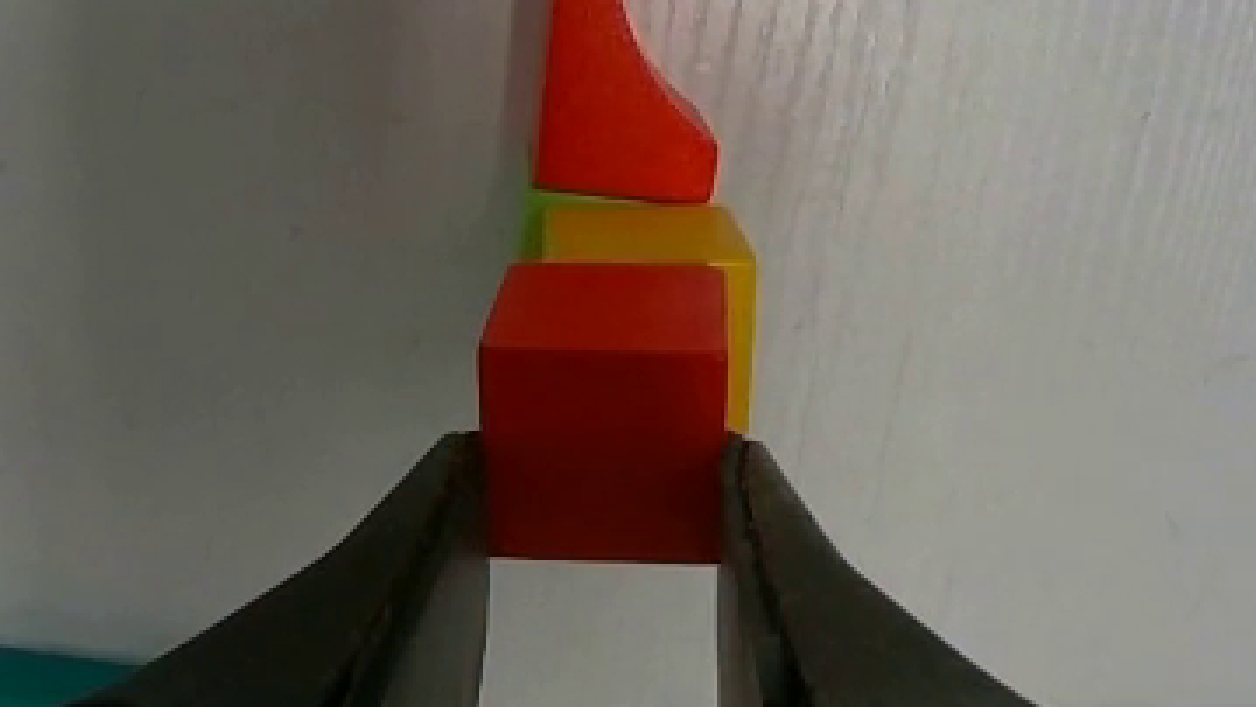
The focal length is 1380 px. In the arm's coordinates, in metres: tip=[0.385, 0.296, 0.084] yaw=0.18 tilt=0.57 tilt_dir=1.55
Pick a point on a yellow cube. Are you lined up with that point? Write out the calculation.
Yellow cube: pixel (575, 232)
Going straight down, the gripper lands at: (607, 467)
Offset right in the image ≈ -0.001 m
Offset up in the image ≈ 0.016 m
Image right, in the arm's axes = (cos(yaw), sin(yaw)) = (cos(0.18), sin(0.18)) = (0.984, 0.179)
Image up, in the arm's axes = (-sin(yaw), cos(yaw)) = (-0.179, 0.984)
Move = offset right · image right + offset up · image up = -0.001 · (0.984, 0.179) + 0.016 · (-0.179, 0.984) = (-0.004, 0.016) m
Target = tip + move = (0.385, 0.296) + (-0.004, 0.016) = (0.381, 0.312) m
Length of the move = √((-0.004)² + 0.016²) = 0.016 m
Lined up (within 0.02 m)? 0.016 < 0.02, so yes
